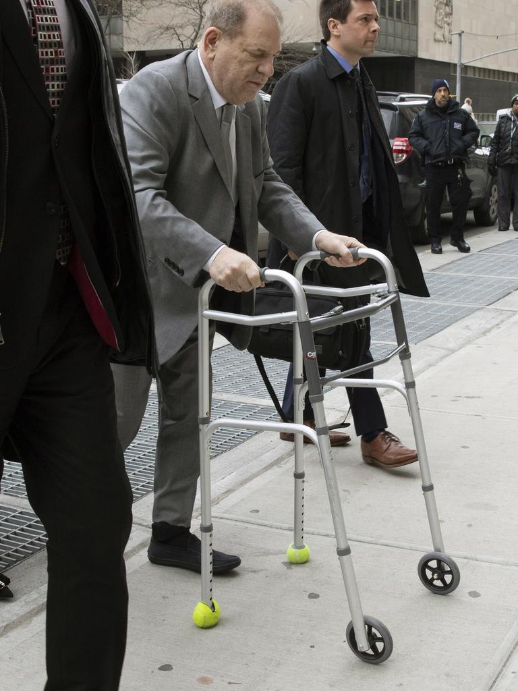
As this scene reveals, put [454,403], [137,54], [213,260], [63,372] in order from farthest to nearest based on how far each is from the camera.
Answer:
[137,54] > [454,403] > [213,260] > [63,372]

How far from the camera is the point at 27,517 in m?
4.09

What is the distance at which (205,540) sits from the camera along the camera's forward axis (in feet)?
10.3

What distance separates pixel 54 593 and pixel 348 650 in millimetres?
1143

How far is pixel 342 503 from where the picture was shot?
421cm

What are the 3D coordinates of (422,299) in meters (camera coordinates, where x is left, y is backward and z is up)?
(-1.51, -9.11, 0.42)

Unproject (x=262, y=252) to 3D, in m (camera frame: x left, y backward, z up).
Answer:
(-0.03, -10.68, 1.01)

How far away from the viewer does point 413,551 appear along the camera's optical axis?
3715 mm

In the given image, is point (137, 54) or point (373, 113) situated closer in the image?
point (373, 113)

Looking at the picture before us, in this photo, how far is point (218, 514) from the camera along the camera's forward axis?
4.10 meters

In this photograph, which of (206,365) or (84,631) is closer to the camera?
(84,631)

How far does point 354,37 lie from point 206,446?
2.24m

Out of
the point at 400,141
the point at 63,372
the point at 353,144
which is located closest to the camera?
the point at 63,372

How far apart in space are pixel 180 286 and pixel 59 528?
1.31 meters

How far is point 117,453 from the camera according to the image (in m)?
2.27

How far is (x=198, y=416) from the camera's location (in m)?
3.19

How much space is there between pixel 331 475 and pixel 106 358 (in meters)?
0.77

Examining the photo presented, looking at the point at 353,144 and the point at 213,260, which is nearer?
the point at 213,260

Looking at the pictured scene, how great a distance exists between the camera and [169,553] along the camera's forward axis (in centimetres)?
357

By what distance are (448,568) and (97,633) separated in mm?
1547

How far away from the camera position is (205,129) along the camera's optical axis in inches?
126

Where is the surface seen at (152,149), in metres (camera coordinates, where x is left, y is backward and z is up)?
(0.33, -3.09, 0.61)

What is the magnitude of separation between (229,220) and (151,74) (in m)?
0.53
